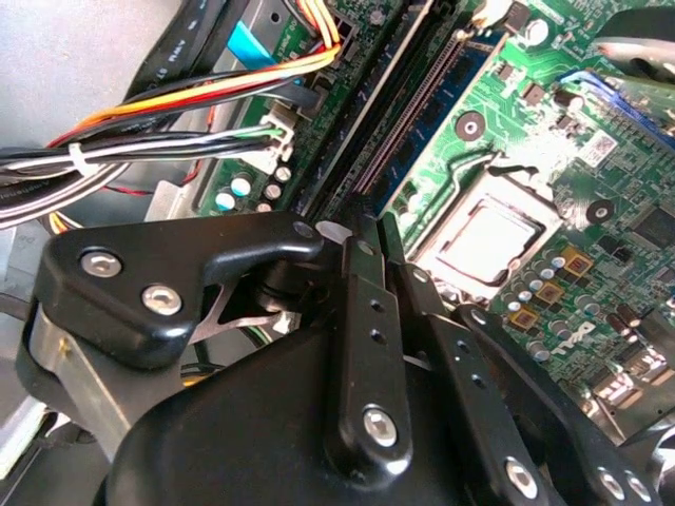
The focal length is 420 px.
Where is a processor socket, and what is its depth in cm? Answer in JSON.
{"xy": [500, 221], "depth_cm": 18.2}
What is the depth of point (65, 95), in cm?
17.3
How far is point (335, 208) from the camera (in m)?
0.18
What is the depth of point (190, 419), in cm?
6.1
